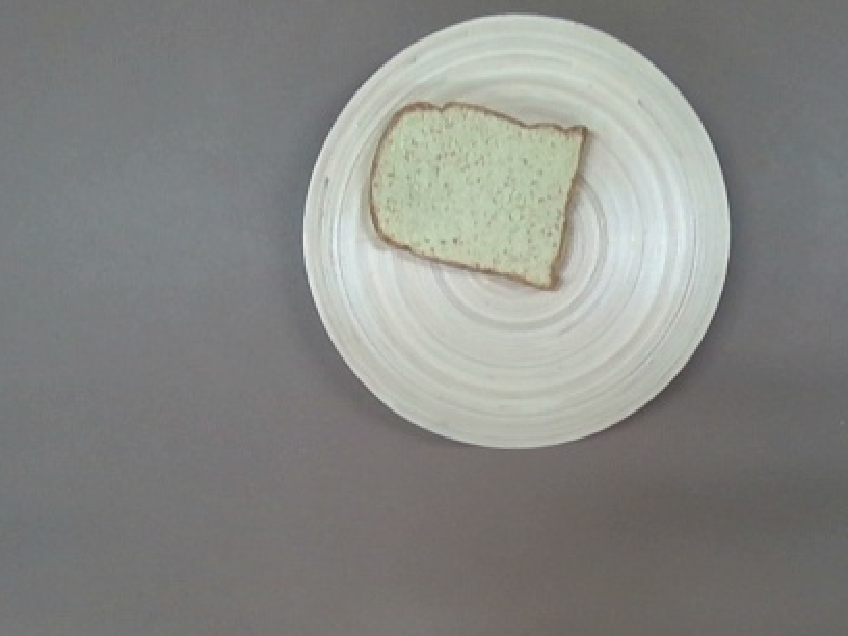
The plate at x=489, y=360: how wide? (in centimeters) About 30.3cm across.
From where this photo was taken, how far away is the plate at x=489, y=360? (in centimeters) I'd estimate 60.7cm.
